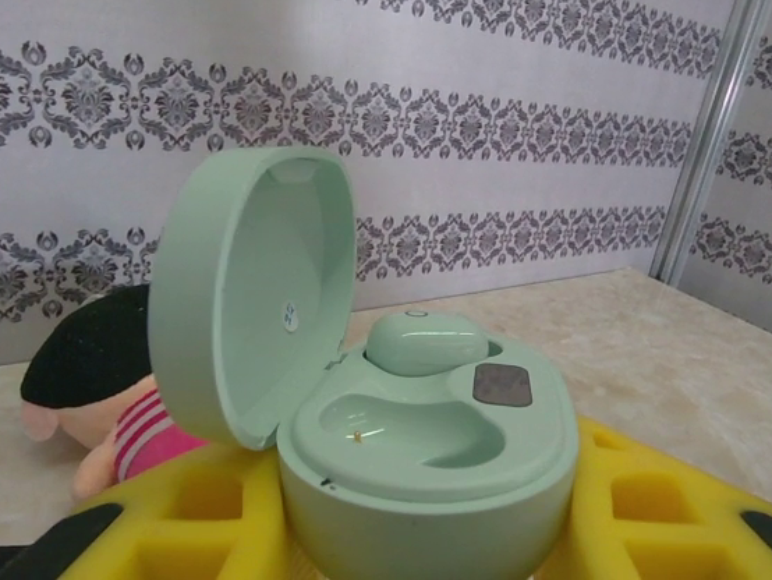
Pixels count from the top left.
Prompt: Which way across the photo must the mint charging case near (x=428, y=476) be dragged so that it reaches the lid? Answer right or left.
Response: left

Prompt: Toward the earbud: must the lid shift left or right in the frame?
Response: right

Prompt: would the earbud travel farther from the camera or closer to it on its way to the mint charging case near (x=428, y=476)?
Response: closer

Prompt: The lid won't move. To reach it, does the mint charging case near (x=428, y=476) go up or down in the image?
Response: up

